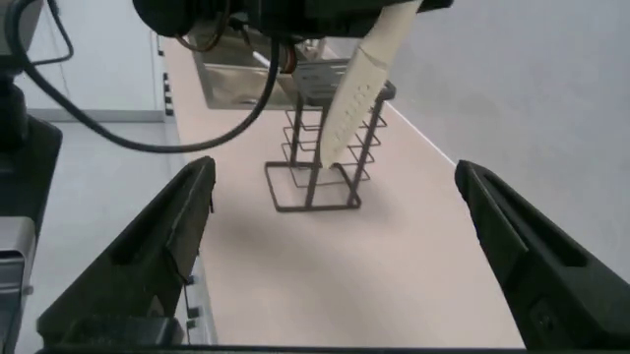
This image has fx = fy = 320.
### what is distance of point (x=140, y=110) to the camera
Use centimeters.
180.6 centimeters

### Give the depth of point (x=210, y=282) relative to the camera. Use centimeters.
38.1 centimeters

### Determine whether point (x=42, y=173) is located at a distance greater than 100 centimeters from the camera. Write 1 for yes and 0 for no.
0

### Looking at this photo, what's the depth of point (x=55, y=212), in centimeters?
126.8 centimeters

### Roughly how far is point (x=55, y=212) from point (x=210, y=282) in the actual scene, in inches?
50.2 inches

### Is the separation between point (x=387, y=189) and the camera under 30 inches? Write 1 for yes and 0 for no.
1

